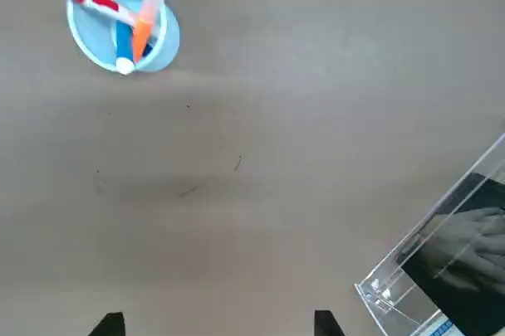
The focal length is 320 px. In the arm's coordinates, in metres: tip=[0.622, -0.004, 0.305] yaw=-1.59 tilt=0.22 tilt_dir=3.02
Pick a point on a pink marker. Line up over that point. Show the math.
Pink marker: pixel (116, 12)
Spot straight below the gripper: (239, 169)
Offset right in the image: about -0.115 m
Offset up in the image: about 0.173 m
Image right, in the arm's axes = (cos(yaw), sin(yaw)) = (cos(-1.59), sin(-1.59)) = (-0.019, -1.000)
Image up, in the arm's axes = (-sin(yaw), cos(yaw)) = (1.000, -0.019)
Move = offset right * image right + offset up * image up = -0.115 * (-0.019, -1.000) + 0.173 * (1.000, -0.019) = (0.175, 0.112) m
Goal = tip + move = (0.622, -0.004) + (0.175, 0.112) = (0.797, 0.108) m
Distance to move = sqrt(0.175^2 + 0.112^2) = 0.208 m
Lined up before moving (within 0.02 m)? 0.208 >= 0.02, so no
